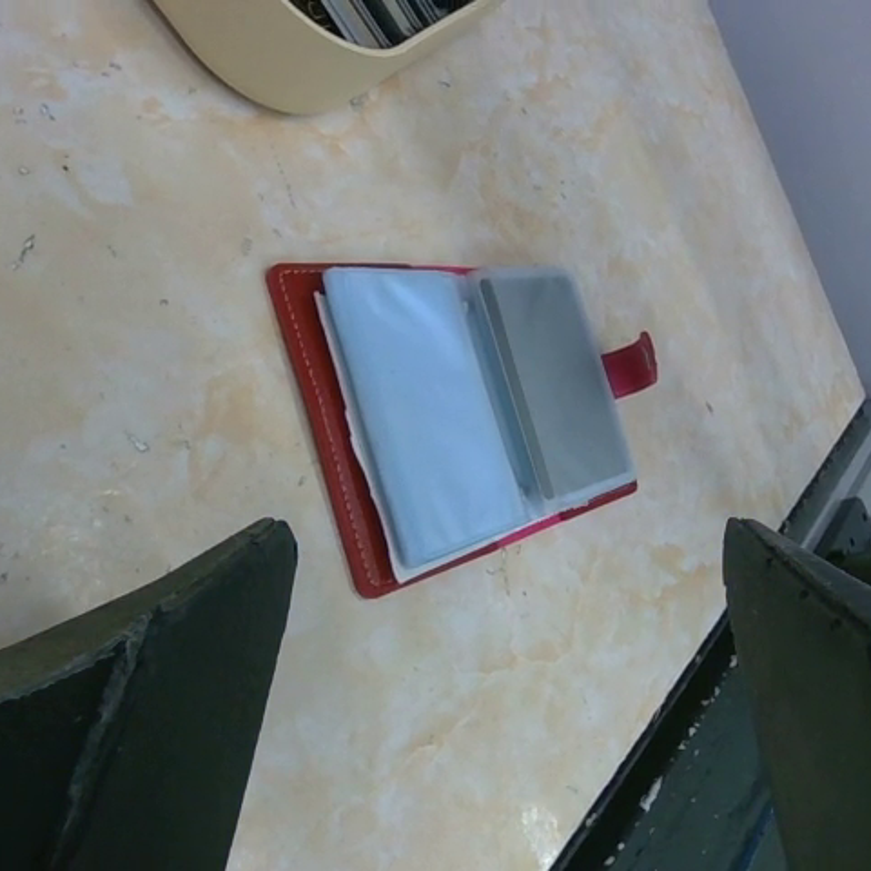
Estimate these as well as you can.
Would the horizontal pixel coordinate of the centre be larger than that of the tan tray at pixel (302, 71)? yes
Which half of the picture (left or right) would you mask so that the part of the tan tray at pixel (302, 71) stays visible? right
